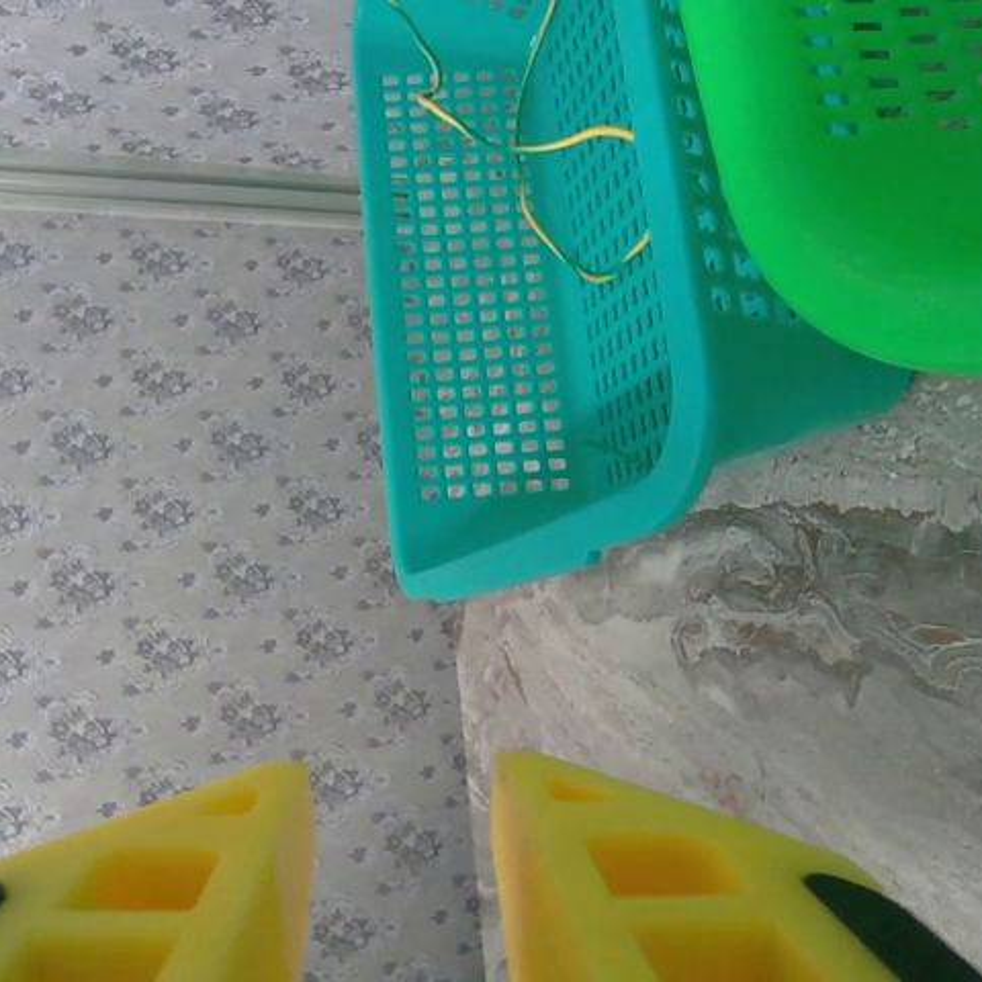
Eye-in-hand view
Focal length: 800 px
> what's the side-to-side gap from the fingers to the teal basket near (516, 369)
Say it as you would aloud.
Right by three inches.
